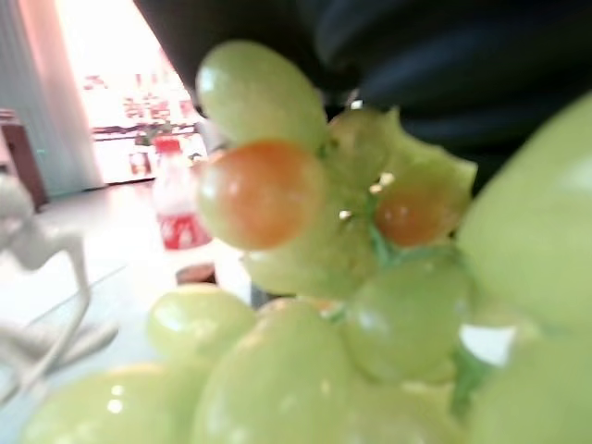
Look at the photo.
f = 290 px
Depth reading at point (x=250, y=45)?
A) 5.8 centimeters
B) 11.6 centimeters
A
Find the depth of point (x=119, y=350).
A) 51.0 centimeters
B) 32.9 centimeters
B
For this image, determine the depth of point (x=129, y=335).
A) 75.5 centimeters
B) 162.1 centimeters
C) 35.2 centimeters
C
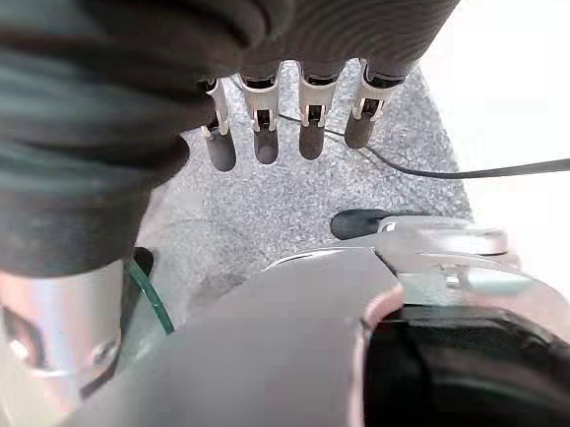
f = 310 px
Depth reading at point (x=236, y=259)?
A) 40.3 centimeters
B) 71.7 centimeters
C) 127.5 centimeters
B
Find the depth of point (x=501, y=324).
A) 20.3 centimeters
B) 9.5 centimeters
B
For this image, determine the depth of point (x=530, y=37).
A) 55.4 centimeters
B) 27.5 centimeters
A
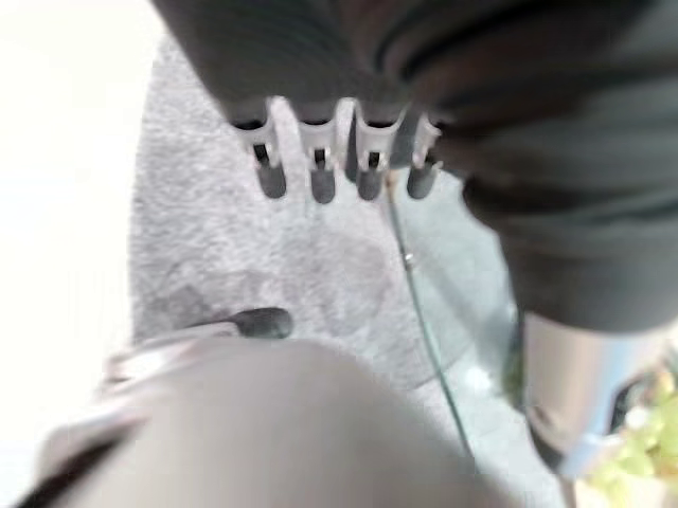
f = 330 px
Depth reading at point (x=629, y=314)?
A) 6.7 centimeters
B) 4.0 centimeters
B
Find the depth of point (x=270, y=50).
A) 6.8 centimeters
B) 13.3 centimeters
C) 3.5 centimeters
A
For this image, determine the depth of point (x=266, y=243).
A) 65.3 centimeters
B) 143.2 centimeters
A
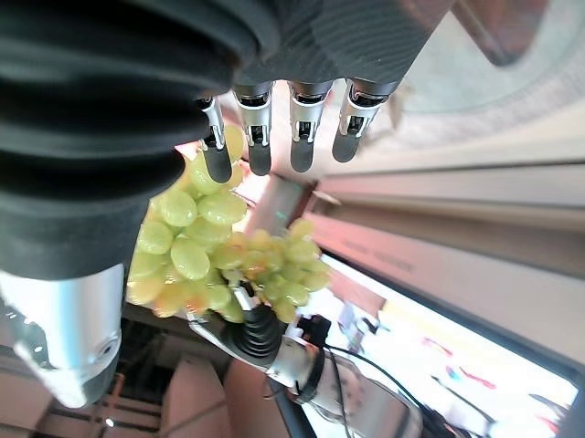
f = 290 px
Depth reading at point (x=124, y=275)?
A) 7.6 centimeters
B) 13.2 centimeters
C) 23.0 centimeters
A
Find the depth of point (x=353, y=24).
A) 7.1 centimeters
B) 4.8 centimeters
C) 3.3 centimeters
A
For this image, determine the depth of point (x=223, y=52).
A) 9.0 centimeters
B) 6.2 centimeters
B
